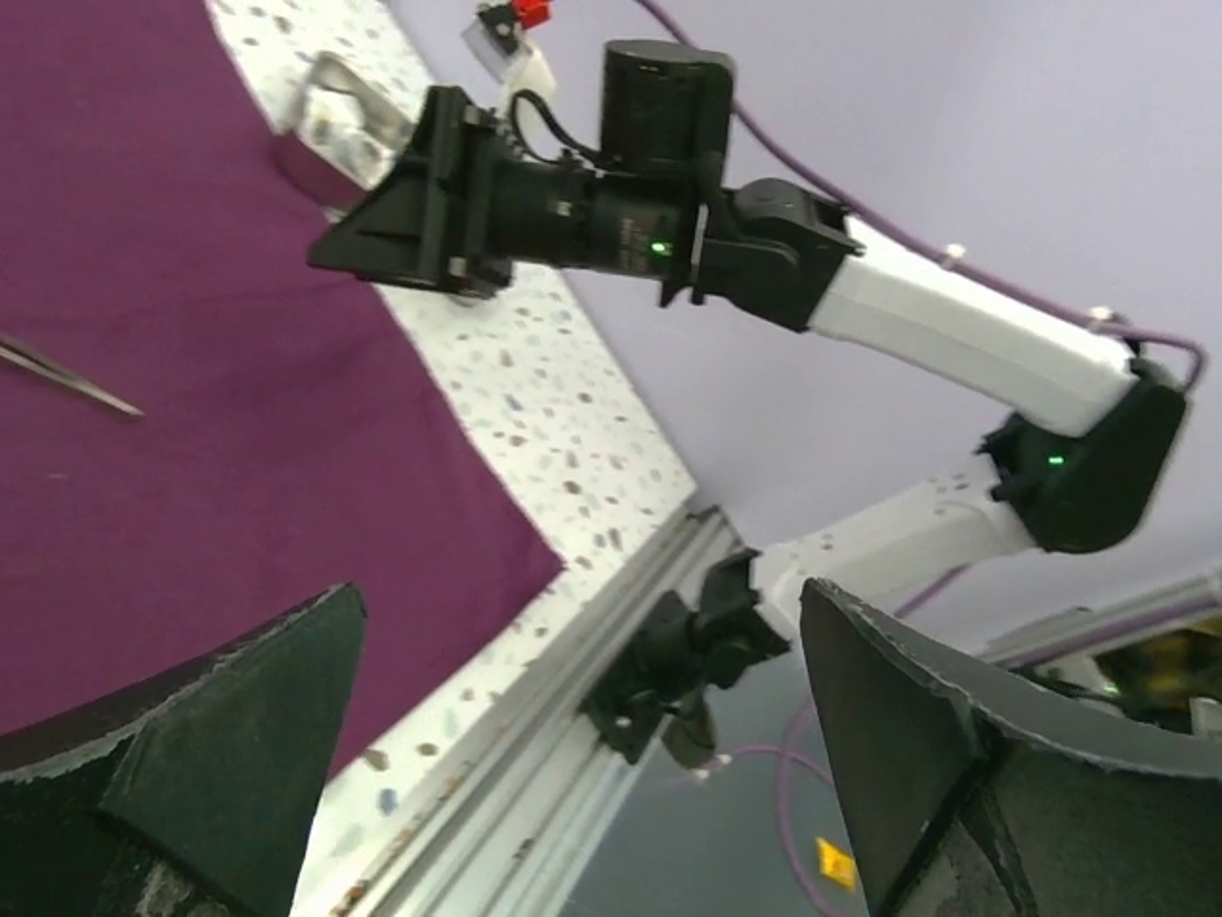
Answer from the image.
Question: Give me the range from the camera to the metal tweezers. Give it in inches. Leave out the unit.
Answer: 15.3

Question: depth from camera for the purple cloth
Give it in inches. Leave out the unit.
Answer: 19.6

